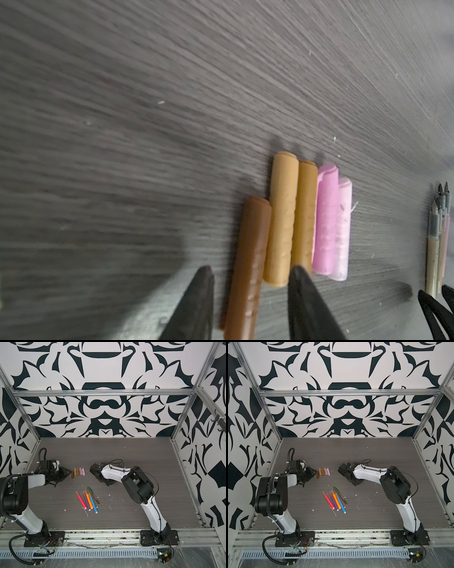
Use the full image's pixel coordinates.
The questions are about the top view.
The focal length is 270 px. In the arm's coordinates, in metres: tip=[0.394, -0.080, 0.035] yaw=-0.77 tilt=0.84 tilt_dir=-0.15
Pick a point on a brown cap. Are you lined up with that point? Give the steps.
Brown cap: pixel (250, 234)
Where the gripper would land if lowered vertically: (210, 261)
Offset right in the picture ≈ 0.014 m
Offset up in the picture ≈ 0.010 m
Picture right, in the arm's axes = (cos(yaw), sin(yaw)) = (cos(-0.77), sin(-0.77)) = (0.718, -0.696)
Picture up, in the arm's axes = (-sin(yaw), cos(yaw)) = (0.696, 0.718)
Move = offset right × picture right + offset up × picture up = 0.014 × (0.718, -0.696) + 0.010 × (0.696, 0.718) = (0.017, -0.003) m
Target = tip + move = (0.394, -0.080) + (0.017, -0.003) = (0.411, -0.083) m
Length of the move = √(0.017² + (-0.003)²) = 0.017 m
Lined up (within 0.02 m)? 0.017 < 0.02, so yes
